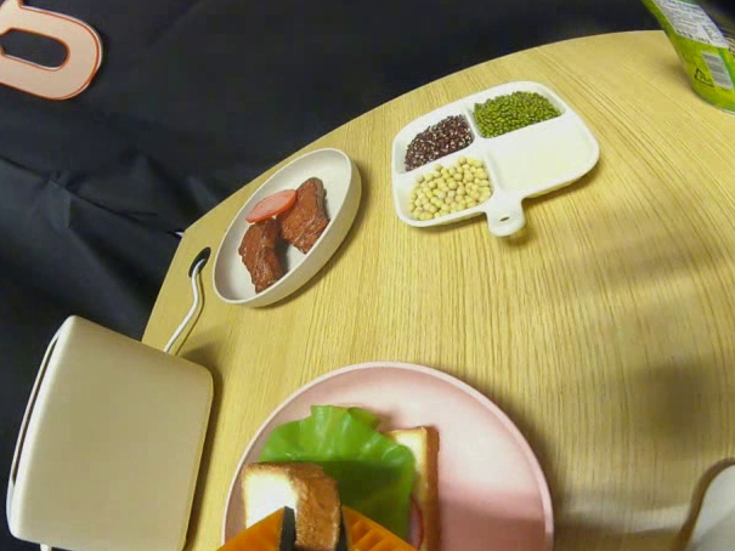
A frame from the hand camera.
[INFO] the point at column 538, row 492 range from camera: 13 centimetres
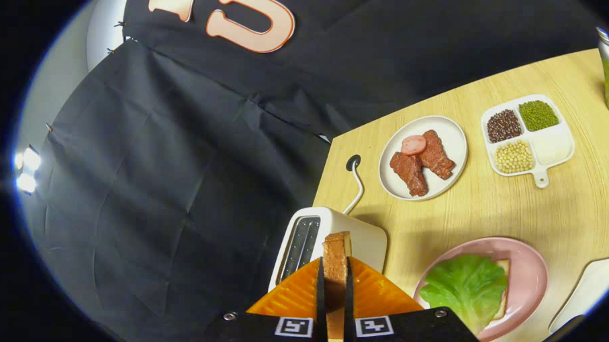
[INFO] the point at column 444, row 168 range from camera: 33 centimetres
